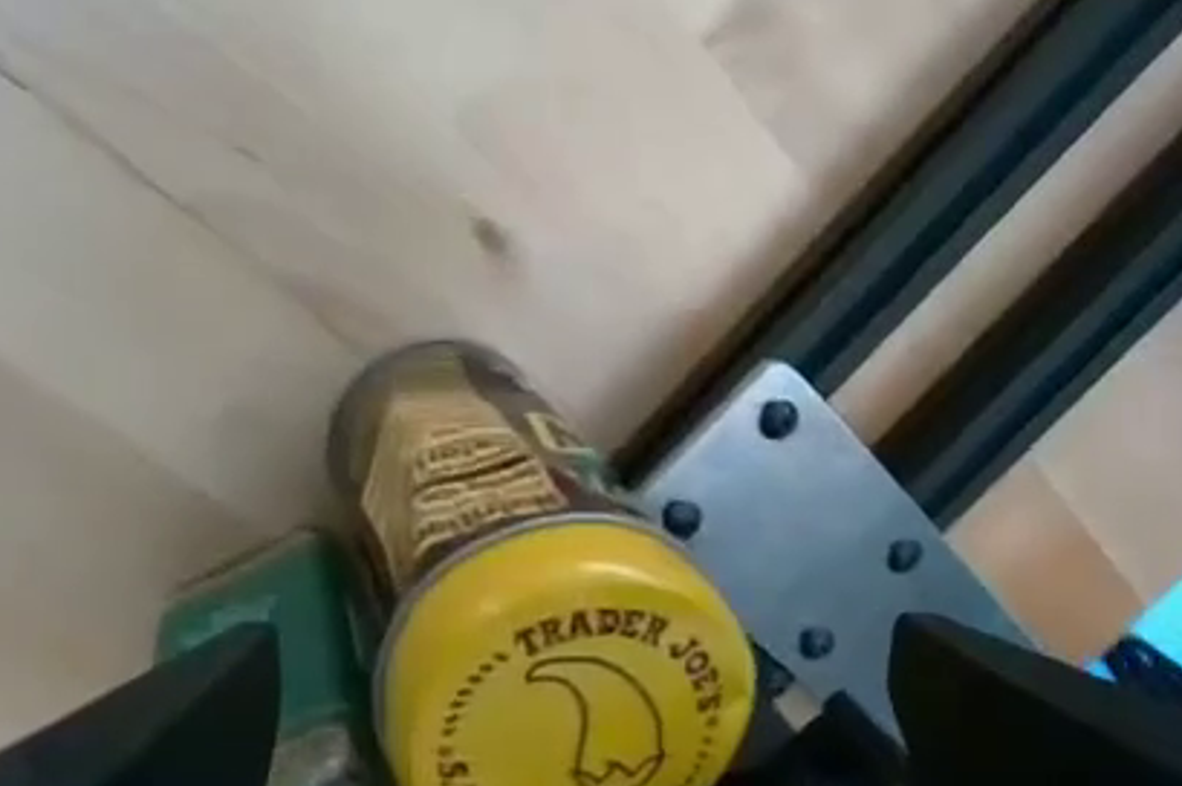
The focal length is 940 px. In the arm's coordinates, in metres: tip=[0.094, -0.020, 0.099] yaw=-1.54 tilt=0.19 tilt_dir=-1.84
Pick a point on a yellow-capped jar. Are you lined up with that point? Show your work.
Yellow-capped jar: at (553, 706)
Spot straight below the gripper: (450, 386)
Error right in the picture ≈ -0.001 m
Error up in the picture ≈ -0.012 m
Picture right, in the arm's axes = (cos(yaw), sin(yaw)) = (cos(-1.54), sin(-1.54)) = (0.031, -1.000)
Picture up, in the arm's axes = (-sin(yaw), cos(yaw)) = (1.000, 0.031)
Move = error right × picture right + error up × picture up = -0.001 × (0.031, -1.000) + (-0.012) × (1.000, 0.031) = (-0.012, 0.001) m
Goal = tip + move = (0.094, -0.020) + (-0.012, 0.001) = (0.082, -0.019) m
Distance to move = √((-0.012)² + 0.001²) = 0.012 m
Lined up (within 0.02 m)? 0.012 < 0.02, so yes
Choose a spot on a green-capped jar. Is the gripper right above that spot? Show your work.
Green-capped jar: at (310, 781)
Spot straight below the gripper: (450, 386)
Error right in the picture ≈ -0.034 m
Error up in the picture ≈ -0.036 m
Picture right, in the arm's axes = (cos(yaw), sin(yaw)) = (cos(-1.54), sin(-1.54)) = (0.031, -1.000)
Picture up, in the arm's axes = (-sin(yaw), cos(yaw)) = (1.000, 0.031)
Move = error right × picture right + error up × picture up = -0.034 × (0.031, -1.000) + (-0.036) × (1.000, 0.031) = (-0.037, 0.033) m
Goal = tip + move = (0.094, -0.020) + (-0.037, 0.033) = (0.057, 0.013) m
Distance to move = √((-0.037)² + 0.033²) = 0.050 m
Lined up (within 0.02 m)? 0.050 ≥ 0.02, so no
